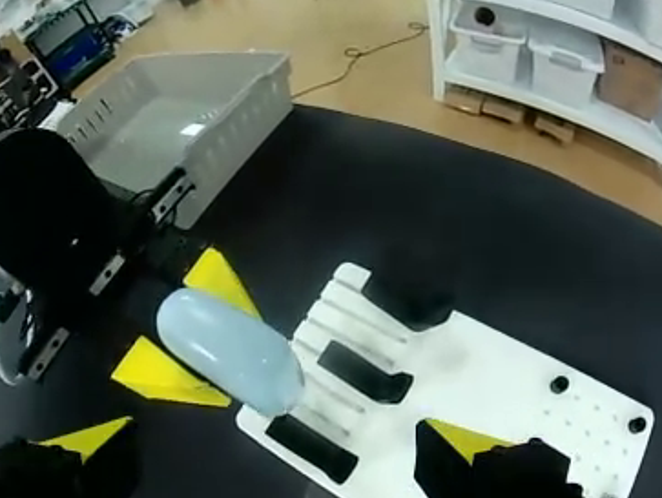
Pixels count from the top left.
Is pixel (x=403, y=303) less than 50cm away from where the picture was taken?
yes

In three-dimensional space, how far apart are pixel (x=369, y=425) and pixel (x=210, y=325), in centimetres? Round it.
18cm

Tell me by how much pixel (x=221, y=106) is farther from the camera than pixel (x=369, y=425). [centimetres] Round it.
27cm

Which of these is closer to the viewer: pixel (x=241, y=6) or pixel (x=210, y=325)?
pixel (x=210, y=325)

